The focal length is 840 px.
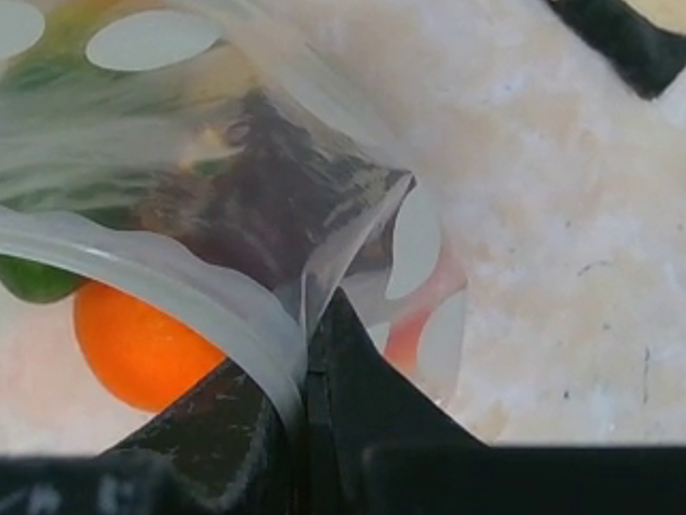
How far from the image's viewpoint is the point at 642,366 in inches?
15.16

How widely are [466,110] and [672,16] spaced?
0.10 m

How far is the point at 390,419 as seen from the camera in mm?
87

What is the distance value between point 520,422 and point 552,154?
0.12 m

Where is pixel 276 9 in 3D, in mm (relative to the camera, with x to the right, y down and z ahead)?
(-28, -104, 345)

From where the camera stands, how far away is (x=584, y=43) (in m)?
0.37

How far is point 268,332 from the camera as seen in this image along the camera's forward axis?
0.378 ft

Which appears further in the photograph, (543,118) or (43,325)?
(543,118)

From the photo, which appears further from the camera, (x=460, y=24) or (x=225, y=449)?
(x=460, y=24)

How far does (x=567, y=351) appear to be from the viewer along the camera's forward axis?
37.8cm

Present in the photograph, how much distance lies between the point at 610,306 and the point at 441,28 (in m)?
0.14

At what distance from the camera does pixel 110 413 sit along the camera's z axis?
34.5cm

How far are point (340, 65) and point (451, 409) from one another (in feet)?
0.51

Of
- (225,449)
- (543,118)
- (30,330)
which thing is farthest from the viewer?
(543,118)

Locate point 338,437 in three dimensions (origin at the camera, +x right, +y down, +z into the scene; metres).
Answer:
(0.000, 0.017, 0.082)

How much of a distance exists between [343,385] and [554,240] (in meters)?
0.29

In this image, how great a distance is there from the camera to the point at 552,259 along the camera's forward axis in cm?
37.4

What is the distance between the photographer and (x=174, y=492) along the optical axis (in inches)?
1.36

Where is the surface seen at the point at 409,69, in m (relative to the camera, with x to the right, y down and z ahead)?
(0.028, -0.081, 0.357)

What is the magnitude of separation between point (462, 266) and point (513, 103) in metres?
0.07

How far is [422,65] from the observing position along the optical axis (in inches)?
14.07

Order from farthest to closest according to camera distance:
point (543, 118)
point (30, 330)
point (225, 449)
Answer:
point (543, 118)
point (30, 330)
point (225, 449)

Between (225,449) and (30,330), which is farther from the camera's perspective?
(30,330)
